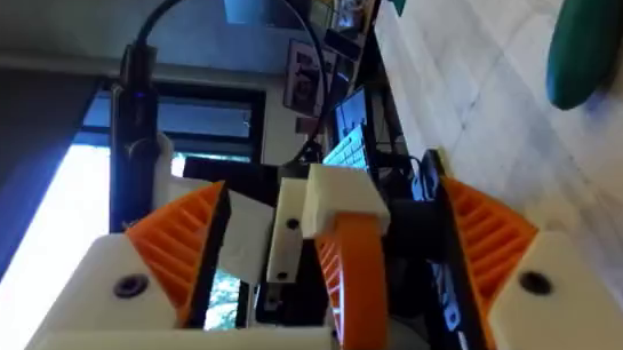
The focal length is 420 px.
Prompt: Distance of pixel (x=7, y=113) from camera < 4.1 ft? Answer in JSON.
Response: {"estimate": false}

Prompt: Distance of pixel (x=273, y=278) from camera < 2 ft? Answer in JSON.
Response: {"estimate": true}

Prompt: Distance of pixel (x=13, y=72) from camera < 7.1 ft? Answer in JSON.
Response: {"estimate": false}

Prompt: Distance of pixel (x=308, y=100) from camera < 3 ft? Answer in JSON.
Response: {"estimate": false}

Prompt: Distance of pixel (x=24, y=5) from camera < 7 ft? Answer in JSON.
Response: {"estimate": false}

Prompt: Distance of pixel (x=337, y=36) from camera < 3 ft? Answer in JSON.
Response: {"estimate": false}

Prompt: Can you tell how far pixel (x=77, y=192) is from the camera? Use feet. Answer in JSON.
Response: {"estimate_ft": 10.1}

